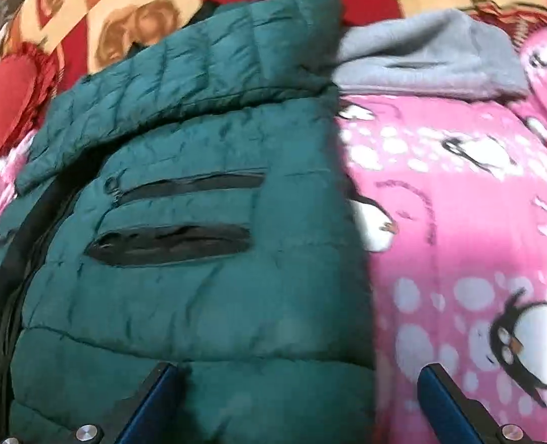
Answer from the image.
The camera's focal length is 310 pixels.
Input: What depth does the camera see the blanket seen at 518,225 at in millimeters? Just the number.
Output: 127
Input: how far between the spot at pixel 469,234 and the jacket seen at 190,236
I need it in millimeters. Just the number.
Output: 135
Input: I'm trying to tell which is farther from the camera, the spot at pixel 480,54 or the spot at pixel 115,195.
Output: spot at pixel 480,54
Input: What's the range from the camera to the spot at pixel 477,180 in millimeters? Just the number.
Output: 158
